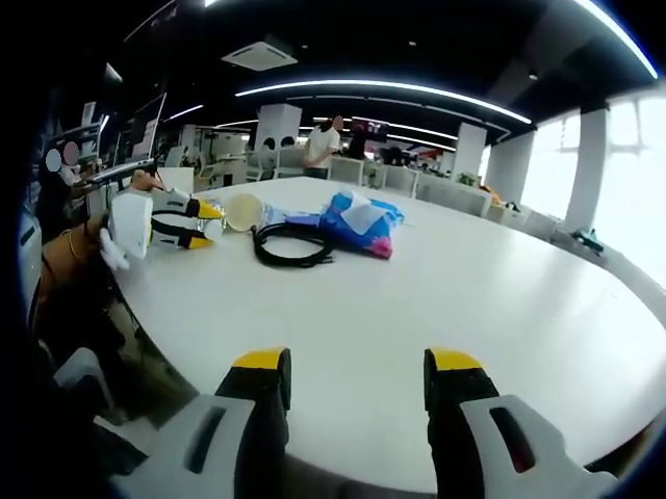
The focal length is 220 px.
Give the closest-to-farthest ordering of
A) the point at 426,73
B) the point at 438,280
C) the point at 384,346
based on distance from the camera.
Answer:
the point at 384,346 < the point at 438,280 < the point at 426,73

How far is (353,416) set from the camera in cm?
12.9

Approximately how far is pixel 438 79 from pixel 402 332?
406.9 cm

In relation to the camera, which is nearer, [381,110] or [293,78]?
[293,78]

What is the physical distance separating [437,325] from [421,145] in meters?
5.32

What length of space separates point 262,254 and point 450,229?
589 millimetres

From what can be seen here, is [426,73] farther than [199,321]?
Yes

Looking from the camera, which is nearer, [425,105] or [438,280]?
[438,280]

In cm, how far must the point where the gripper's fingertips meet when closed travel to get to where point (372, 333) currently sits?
9.6

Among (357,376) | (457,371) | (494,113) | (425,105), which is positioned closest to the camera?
(457,371)

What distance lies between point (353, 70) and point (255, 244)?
4059 millimetres

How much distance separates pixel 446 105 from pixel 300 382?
4.91 metres

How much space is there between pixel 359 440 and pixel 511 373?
180 millimetres

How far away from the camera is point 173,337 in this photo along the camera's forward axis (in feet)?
0.49

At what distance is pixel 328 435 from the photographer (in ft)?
0.37

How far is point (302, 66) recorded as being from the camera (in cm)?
277.1

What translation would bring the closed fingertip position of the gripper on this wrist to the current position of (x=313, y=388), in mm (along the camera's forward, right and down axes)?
(21, -39, 52)

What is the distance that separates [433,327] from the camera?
0.23 metres

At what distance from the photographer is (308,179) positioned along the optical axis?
1.25 meters

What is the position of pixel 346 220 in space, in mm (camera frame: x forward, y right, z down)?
(389, -4, -56)

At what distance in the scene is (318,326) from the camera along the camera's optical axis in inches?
8.45

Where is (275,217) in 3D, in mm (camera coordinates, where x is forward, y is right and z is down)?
(438, -152, -72)

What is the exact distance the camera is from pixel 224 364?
0.483ft

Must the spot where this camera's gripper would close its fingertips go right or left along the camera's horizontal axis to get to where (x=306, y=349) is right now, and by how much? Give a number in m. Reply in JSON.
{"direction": "left", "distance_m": 0.049}

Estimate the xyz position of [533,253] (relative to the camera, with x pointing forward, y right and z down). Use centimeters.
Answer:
(62.7, 71.3, 0.3)

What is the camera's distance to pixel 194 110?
11.661 feet

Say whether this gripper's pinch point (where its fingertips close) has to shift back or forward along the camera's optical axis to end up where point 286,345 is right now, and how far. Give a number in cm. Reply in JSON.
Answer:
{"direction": "forward", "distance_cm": 5.7}
